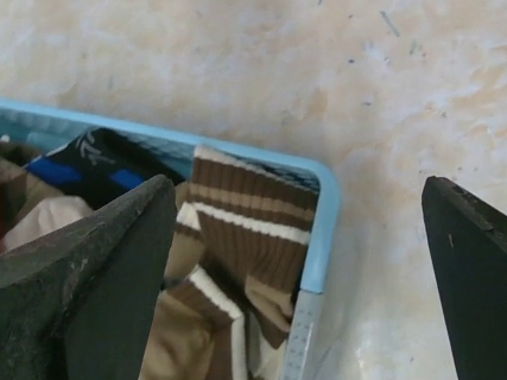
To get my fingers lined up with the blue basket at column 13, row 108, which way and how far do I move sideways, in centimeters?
18.9 centimetres to the left or so.

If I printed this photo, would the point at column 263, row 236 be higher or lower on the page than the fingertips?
In the photo, the point at column 263, row 236 appears lower than the fingertips.

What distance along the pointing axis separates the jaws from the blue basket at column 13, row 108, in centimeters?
About 13.4 centimetres.

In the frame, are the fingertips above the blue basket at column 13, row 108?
No.

